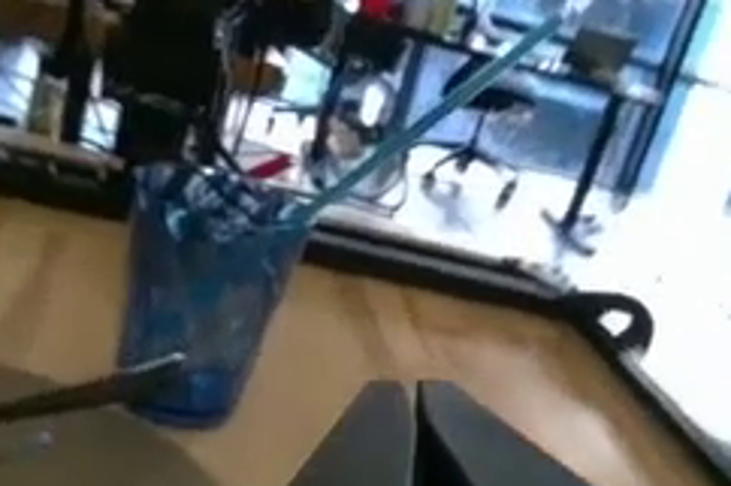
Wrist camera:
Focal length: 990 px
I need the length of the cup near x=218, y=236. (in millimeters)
approx. 129 millimetres

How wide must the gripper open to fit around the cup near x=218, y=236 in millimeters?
approx. 70 millimetres

